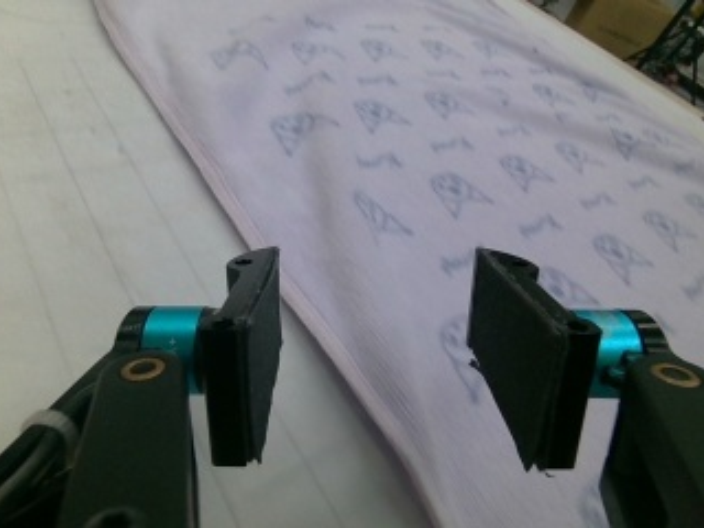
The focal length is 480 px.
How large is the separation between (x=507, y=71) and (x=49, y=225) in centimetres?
31.3

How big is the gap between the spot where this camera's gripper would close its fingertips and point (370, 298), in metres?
0.047

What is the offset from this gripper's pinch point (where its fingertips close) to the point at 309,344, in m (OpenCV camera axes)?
(-0.017, 0.016, 0.027)

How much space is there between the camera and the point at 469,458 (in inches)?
5.23

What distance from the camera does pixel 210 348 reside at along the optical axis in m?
0.068

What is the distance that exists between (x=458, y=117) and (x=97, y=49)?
186 millimetres

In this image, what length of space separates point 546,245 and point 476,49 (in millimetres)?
202

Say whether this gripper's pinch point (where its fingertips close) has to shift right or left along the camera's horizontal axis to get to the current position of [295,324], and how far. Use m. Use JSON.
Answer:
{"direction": "left", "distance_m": 0.021}

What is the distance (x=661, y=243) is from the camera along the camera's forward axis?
0.826 feet

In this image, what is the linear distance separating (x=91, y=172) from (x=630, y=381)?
163 mm

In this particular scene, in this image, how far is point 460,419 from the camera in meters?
0.141

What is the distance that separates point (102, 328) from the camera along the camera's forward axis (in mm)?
123

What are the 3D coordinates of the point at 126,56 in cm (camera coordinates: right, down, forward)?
(-10.2, -9.4, 21.1)

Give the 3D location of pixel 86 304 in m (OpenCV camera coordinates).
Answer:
(-0.072, 0.011, 0.126)

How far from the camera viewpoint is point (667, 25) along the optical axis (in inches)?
93.66

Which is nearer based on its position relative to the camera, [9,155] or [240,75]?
[9,155]

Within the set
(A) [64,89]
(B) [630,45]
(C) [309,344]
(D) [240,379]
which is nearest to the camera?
(D) [240,379]

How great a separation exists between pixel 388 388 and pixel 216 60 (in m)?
0.183

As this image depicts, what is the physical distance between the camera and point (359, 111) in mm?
241

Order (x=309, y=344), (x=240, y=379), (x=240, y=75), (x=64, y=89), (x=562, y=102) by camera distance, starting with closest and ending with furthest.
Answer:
(x=240, y=379) < (x=309, y=344) < (x=64, y=89) < (x=240, y=75) < (x=562, y=102)

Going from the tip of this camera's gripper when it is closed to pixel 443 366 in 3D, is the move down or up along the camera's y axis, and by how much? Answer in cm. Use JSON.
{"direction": "down", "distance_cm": 2.5}

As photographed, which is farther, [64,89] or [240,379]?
[64,89]

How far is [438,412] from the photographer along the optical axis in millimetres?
140

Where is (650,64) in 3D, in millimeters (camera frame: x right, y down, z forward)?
(1557, -1042, 2554)

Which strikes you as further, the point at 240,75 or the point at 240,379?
the point at 240,75

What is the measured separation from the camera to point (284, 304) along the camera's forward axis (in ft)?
0.485

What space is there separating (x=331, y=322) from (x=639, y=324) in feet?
0.287
